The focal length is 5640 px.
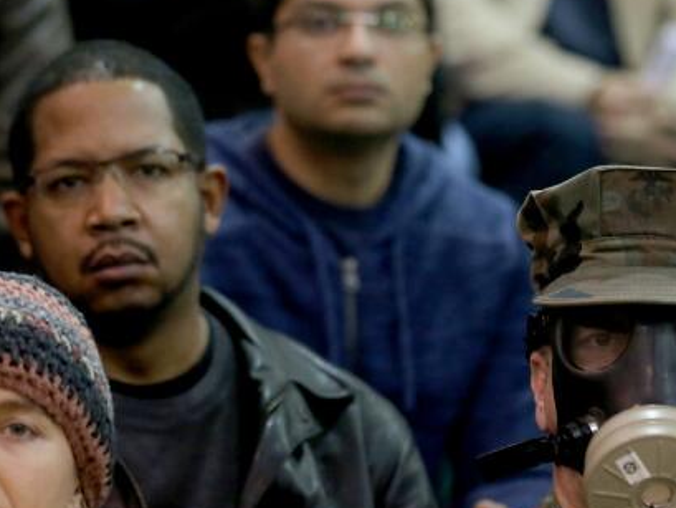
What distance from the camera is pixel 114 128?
368 inches

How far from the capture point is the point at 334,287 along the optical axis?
10.7m

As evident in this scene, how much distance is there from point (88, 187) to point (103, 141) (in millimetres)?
80

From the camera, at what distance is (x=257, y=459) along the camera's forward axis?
902 centimetres

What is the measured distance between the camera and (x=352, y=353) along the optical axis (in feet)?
35.0

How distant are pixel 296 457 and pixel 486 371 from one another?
1744 mm

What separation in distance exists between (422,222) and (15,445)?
352 centimetres

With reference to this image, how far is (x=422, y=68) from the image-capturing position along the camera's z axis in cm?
1108

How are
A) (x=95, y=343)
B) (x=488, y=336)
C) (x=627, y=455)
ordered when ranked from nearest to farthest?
(x=627, y=455)
(x=95, y=343)
(x=488, y=336)

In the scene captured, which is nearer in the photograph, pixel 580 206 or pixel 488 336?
pixel 580 206

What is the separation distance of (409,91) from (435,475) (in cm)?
77

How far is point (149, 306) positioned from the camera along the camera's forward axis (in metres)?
9.09

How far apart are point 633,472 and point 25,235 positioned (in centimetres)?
277

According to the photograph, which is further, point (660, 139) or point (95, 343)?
point (660, 139)

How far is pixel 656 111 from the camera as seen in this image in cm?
1329

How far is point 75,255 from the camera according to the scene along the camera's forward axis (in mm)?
9212

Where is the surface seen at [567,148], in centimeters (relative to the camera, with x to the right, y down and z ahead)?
(53, -25, 1309)

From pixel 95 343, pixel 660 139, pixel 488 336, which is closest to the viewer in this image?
pixel 95 343

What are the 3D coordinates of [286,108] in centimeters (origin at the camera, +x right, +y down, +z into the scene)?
(-10, -28, 1094)

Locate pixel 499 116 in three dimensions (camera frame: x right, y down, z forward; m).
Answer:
(0.38, -0.32, 13.22)

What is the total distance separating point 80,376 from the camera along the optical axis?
25.3 feet

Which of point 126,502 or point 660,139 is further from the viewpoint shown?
point 660,139

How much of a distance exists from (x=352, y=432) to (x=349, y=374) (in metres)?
0.46
